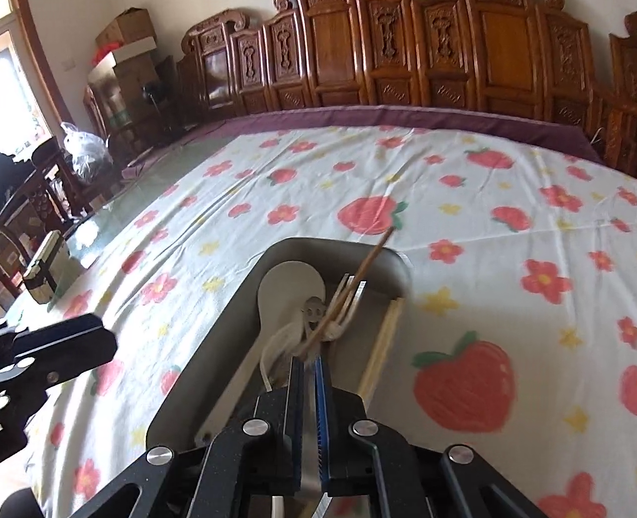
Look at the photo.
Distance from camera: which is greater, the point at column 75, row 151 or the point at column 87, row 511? The point at column 75, row 151
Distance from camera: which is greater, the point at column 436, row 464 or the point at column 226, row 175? The point at column 226, row 175
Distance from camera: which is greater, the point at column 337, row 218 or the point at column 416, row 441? The point at column 337, row 218
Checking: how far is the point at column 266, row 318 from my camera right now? 24.7 centimeters
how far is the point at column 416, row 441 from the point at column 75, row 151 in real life 205.2 centimeters
